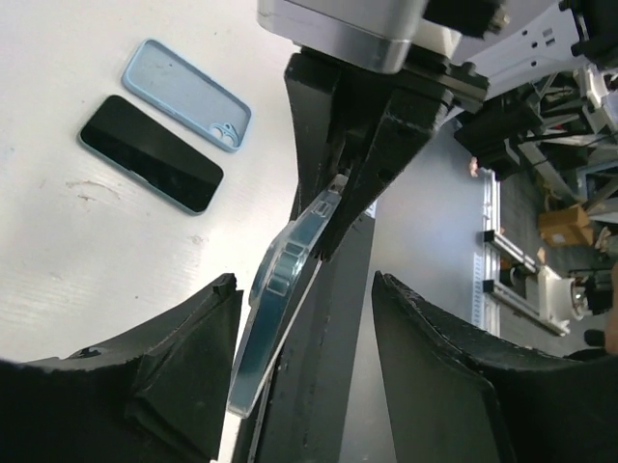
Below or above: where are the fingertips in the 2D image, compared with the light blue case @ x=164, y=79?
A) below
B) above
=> A
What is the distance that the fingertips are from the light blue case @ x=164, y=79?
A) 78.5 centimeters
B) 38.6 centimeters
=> B
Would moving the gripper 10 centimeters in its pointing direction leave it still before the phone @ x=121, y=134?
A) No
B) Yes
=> B
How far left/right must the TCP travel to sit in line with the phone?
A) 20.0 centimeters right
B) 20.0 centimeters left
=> B
